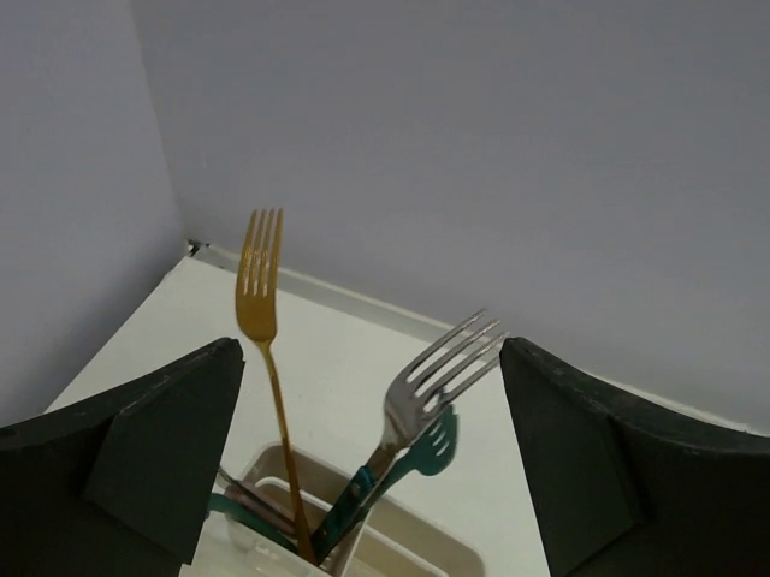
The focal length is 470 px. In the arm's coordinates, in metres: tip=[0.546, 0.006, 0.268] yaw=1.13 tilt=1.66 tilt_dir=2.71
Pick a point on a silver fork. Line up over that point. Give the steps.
Silver fork: pixel (407, 406)
Spot straight below the gripper: (338, 492)
Offset right in the picture ≈ 0.022 m
Offset up in the picture ≈ 0.008 m
Picture right, in the arm's axes = (cos(yaw), sin(yaw)) = (cos(1.13), sin(1.13)) = (0.427, 0.904)
Picture up, in the arm's axes = (-sin(yaw), cos(yaw)) = (-0.904, 0.427)
Move = offset right × picture right + offset up × picture up = 0.022 × (0.427, 0.904) + 0.008 × (-0.904, 0.427) = (0.002, 0.023) m
New position = tip + move = (0.546, 0.006) + (0.002, 0.023) = (0.548, 0.029) m
Distance to move = √(0.002² + 0.023²) = 0.023 m
Lined up before the move (within 0.02 m)? 0.023 ≥ 0.02, so no
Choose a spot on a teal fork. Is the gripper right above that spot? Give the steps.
Teal fork: pixel (436, 446)
Spot straight below the gripper: (338, 492)
Offset right in the picture ≈ 0.036 m
Offset up in the picture ≈ -0.003 m
Picture right, in the arm's axes = (cos(yaw), sin(yaw)) = (cos(1.13), sin(1.13)) = (0.427, 0.904)
Picture up, in the arm's axes = (-sin(yaw), cos(yaw)) = (-0.904, 0.427)
Move = offset right × picture right + offset up × picture up = 0.036 × (0.427, 0.904) + (-0.003) × (-0.904, 0.427) = (0.018, 0.031) m
New position = tip + move = (0.546, 0.006) + (0.018, 0.031) = (0.564, 0.037) m
Distance to move = √(0.018² + 0.031²) = 0.036 m
Lined up (within 0.02 m)? 0.036 ≥ 0.02, so no
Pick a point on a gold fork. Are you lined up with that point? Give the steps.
Gold fork: pixel (259, 287)
Spot straight below the gripper: (338, 492)
Offset right in the picture ≈ -0.045 m
Offset up in the picture ≈ 0.056 m
Picture right, in the arm's axes = (cos(yaw), sin(yaw)) = (cos(1.13), sin(1.13)) = (0.427, 0.904)
Picture up, in the arm's axes = (-sin(yaw), cos(yaw)) = (-0.904, 0.427)
Move = offset right × picture right + offset up × picture up = -0.045 × (0.427, 0.904) + 0.056 × (-0.904, 0.427) = (-0.070, -0.017) m
New position = tip + move = (0.546, 0.006) + (-0.070, -0.017) = (0.476, -0.011) m
Distance to move = √((-0.070)² + (-0.017)²) = 0.072 m
Lined up (within 0.02 m)? 0.072 ≥ 0.02, so no
